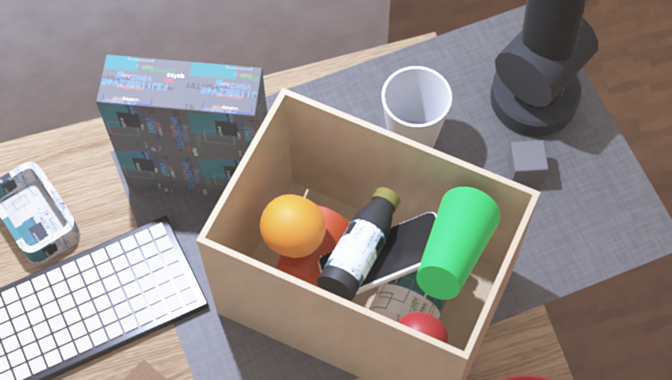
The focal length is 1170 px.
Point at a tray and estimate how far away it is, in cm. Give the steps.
Location: (36, 214)
Opposite edges: (8, 172), (60, 253)
Size in the image = √((60 - 8)² + (253 - 172)²) = 96 px
Physical size ≈ 11.9 cm
Distance = focal length × physical size / size in the image = 1170 × 11.9 / 96 = 145.0 cm
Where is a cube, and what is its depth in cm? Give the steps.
Location: (528, 162)
Opposite edges: (508, 163), (547, 161)
Size in the image = √((547 - 508)² + (163 - 161)²) = 39 px
Physical size ≈ 4.7 cm
Distance = focal length × physical size / size in the image = 1170 × 4.7 / 39 = 141.0 cm
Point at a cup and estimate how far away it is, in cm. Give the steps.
Location: (416, 104)
Opposite edges: (383, 89), (446, 114)
Size in the image = √((446 - 383)² + (114 - 89)²) = 68 px
Physical size ≈ 8.6 cm
Distance = focal length × physical size / size in the image = 1170 × 8.6 / 68 = 148.0 cm
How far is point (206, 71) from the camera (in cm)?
129.5
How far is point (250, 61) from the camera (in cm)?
189.2
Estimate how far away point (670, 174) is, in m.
2.151
